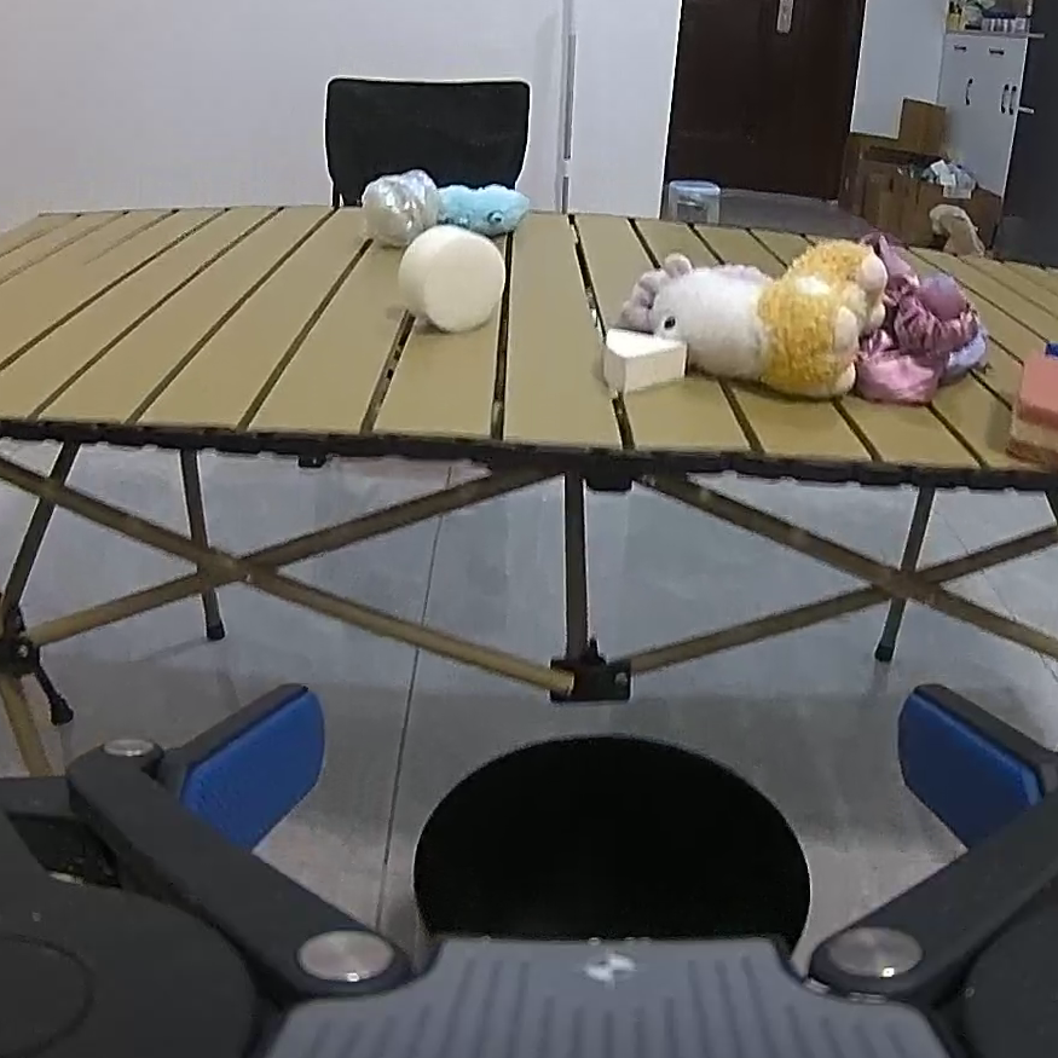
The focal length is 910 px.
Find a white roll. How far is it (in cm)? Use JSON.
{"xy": [451, 279], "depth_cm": 51.8}
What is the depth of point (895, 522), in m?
1.41
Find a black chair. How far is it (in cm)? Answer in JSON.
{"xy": [427, 132], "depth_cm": 148.4}
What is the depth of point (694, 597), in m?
1.18
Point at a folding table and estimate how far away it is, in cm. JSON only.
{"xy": [157, 353], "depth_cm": 46.9}
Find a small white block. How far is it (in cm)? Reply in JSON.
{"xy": [642, 359], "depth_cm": 46.6}
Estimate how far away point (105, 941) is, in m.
0.05
